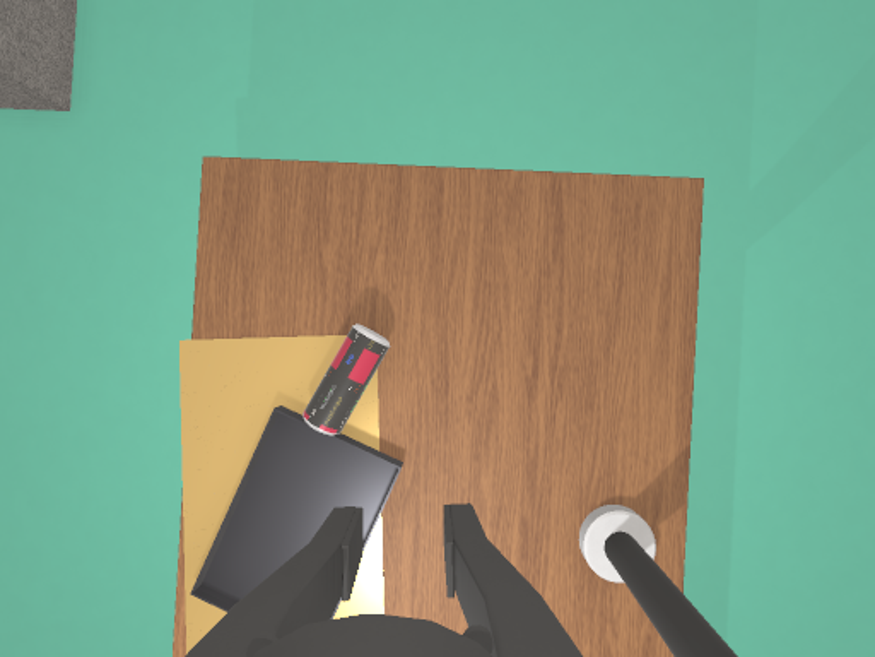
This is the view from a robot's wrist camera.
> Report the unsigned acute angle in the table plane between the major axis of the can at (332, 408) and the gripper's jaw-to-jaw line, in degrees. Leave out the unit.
59
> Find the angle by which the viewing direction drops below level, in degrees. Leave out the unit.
88
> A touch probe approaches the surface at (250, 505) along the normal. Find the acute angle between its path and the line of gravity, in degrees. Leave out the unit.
1
